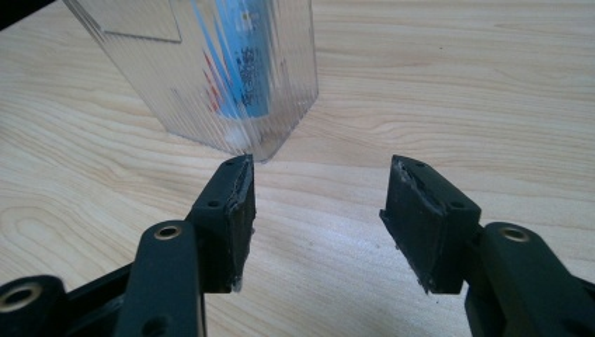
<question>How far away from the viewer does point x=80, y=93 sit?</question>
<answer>30.2 centimetres</answer>
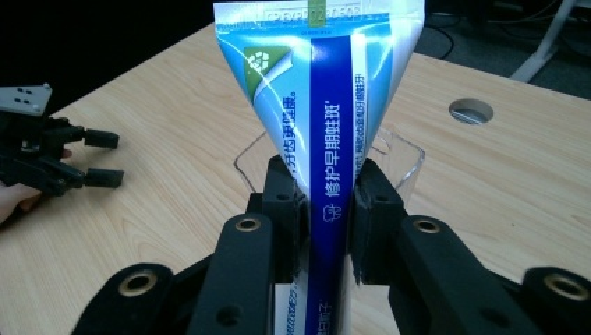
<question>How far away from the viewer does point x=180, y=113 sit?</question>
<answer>46.3 centimetres</answer>
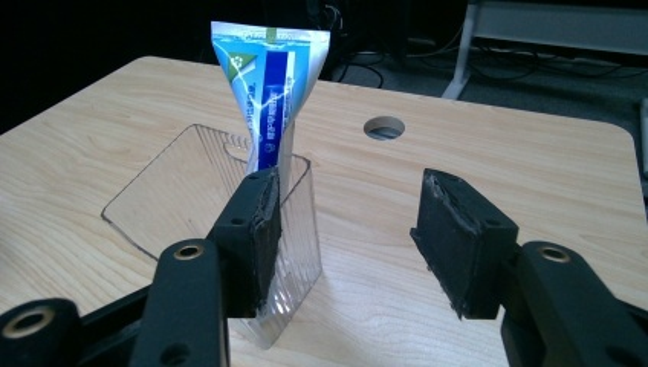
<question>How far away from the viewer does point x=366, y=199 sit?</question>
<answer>32.8 centimetres</answer>
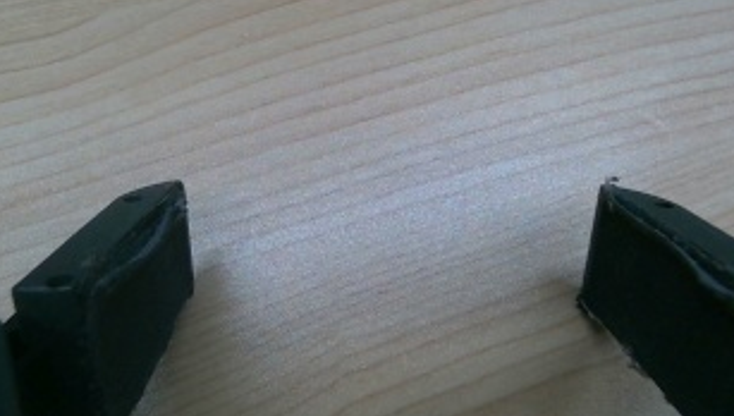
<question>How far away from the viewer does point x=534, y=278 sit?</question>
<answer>11.1 centimetres</answer>
